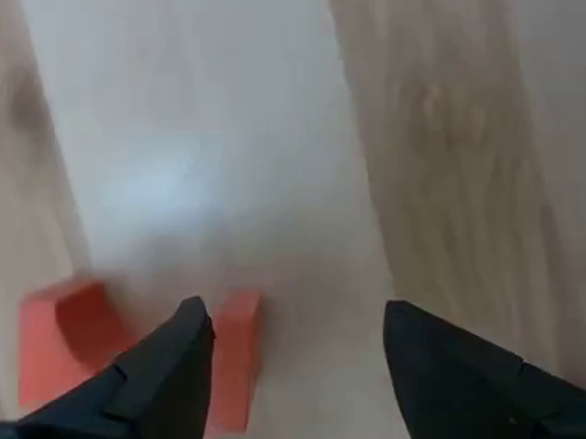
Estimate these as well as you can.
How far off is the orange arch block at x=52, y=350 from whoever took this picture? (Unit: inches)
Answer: Roughly 4.7 in.
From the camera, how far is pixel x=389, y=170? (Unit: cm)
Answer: Roughly 14.3 cm.
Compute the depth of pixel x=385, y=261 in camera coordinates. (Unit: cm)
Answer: Roughly 14.5 cm.
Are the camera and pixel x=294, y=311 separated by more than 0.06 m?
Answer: Yep.
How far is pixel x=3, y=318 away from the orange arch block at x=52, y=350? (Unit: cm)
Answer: Roughly 4.3 cm.
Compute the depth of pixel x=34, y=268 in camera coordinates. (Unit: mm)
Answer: Roughly 147 mm.
